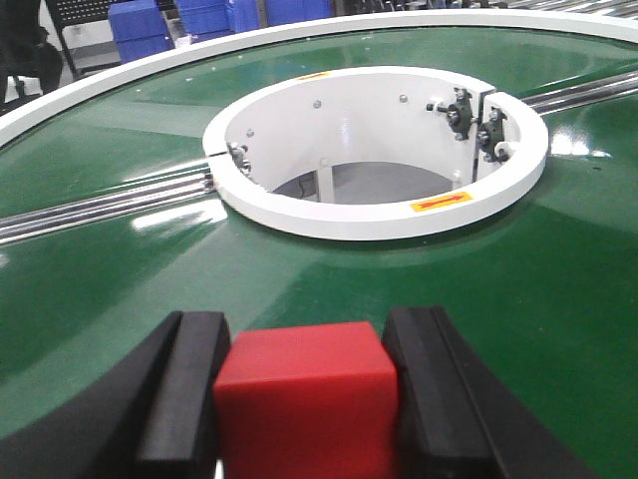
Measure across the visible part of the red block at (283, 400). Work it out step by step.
Physical size ≈ 3.6 cm
Edges: (215, 400), (398, 400)
Size in pixels = 398 − 215 = 183 px
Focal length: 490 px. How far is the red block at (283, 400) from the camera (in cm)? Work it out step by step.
Distance from the camera = focal length × physical size / size in pixels = 490 × 3.6 / 183 = 9.6 cm
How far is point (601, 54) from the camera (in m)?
1.163
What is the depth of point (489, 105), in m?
0.927
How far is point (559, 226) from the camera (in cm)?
64.8
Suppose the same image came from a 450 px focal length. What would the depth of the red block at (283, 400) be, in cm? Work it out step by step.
Distance from the camera = focal length × physical size / size in pixels = 450 × 3.6 / 183 = 8.9 cm
